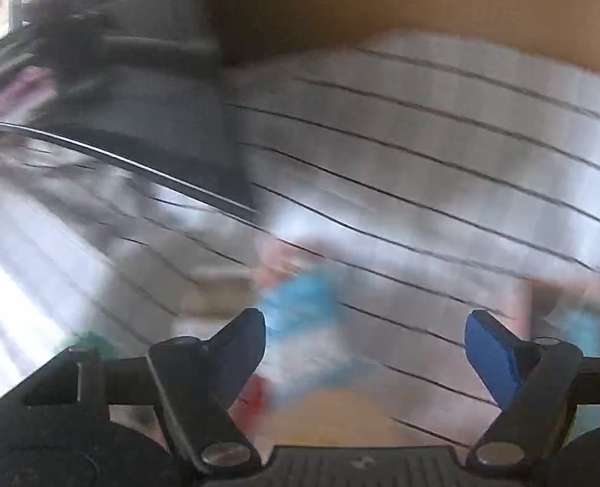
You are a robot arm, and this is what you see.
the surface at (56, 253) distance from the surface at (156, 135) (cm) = 21.7
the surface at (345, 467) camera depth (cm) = 5.6
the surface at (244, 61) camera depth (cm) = 40.5
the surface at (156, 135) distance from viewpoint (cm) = 36.2
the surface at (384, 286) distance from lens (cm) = 38.3
